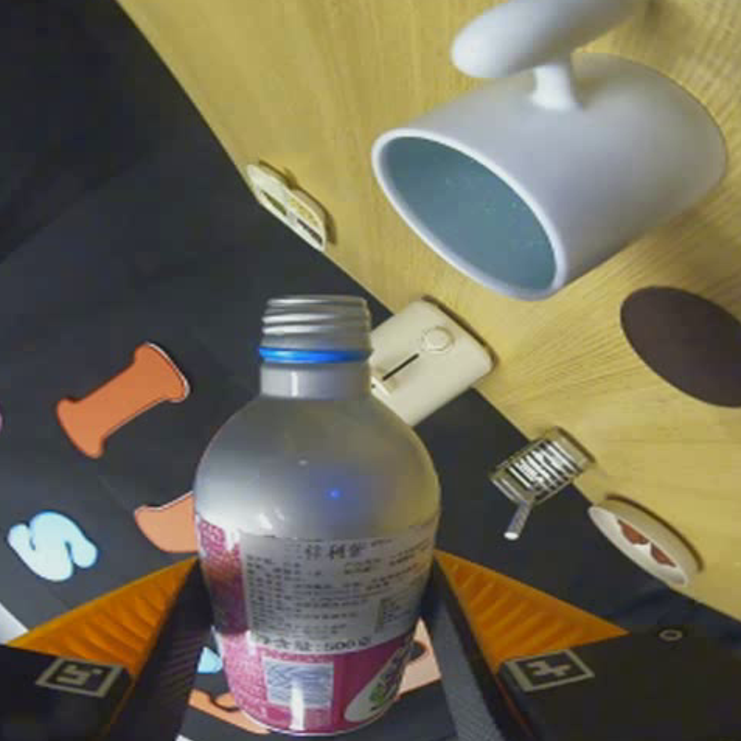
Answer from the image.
Which way would a fan aimed from the bottle located at x=317, y=504 at the white cup push the air, left or right as seen by the camera?
1. right
2. left
Answer: 1.
If paper is unrolled rightward across the image from beyond both, which of the white cup or the bottle located at x=317, y=504 vanishes under it first?
1. the white cup
2. the bottle
Answer: 2.
In pixel coordinates where y counts downward from the top row, which of the bottle located at x=317, y=504 or the white cup has the larger y value?
1. the white cup
2. the bottle
Answer: 2.
